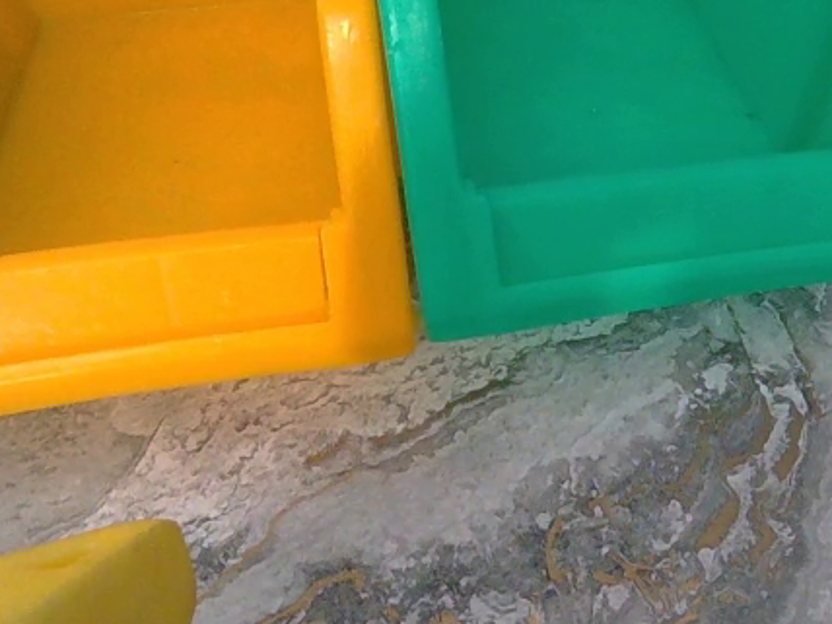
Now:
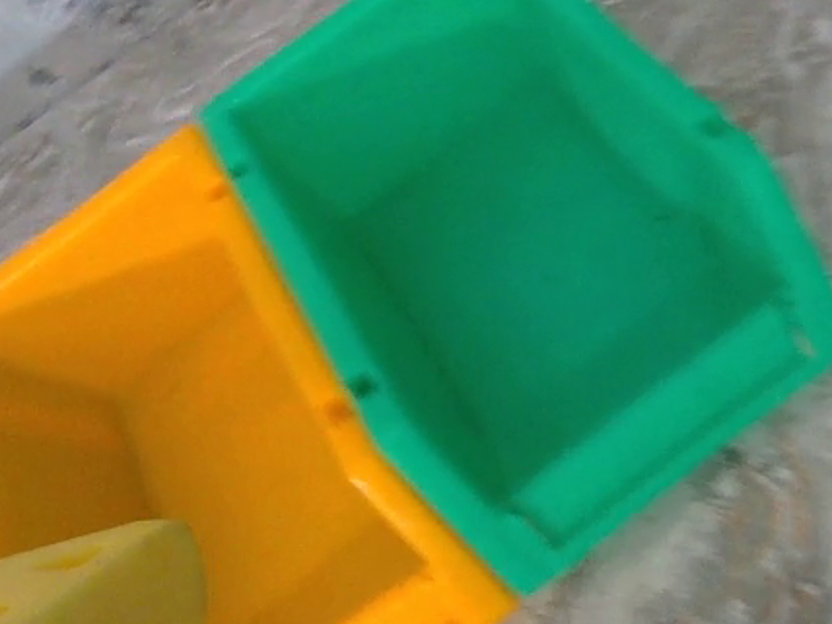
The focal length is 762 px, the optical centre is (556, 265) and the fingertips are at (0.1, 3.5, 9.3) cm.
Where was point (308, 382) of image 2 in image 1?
out of view
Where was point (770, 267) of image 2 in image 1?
out of view
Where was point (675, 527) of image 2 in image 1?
[633, 397]
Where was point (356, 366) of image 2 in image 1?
out of view
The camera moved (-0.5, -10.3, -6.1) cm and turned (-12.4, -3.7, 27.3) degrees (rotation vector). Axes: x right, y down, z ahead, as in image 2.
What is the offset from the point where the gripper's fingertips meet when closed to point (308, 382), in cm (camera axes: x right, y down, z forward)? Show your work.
Match in image 1: out of view, so can't triangulate
Depth ≈ 19.9 cm
Right of the camera = (x − centre x) × depth / focal length = (308 − 556) × 19.9 / 762 = -6.5 cm
Down from the camera = (y − centre y) × depth / focal length = (382 − 265) × 19.9 / 762 = 3.1 cm
Offset = (right, down, depth) − fingertips = (-6.5, 3.1, 19.9) − (0.1, 3.5, 9.3) = (-6.6, -0.4, 10.6) cm
Between the fingers? no
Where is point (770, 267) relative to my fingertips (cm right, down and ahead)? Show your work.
Match in image 1: out of view, so can't triangulate
Depth ≈ 20.8 cm
Right of the camera = (x − centre x) × depth / focal length = (770 − 556) × 20.8 / 762 = 5.8 cm
Down from the camera = (y − centre y) × depth / focal length = (267 − 265) × 20.8 / 762 = 0.1 cm
Offset = (right, down, depth) − fingertips = (5.8, 0.1, 20.8) − (0.1, 3.5, 9.3) = (5.7, -3.4, 11.5) cm
Between the fingers? no
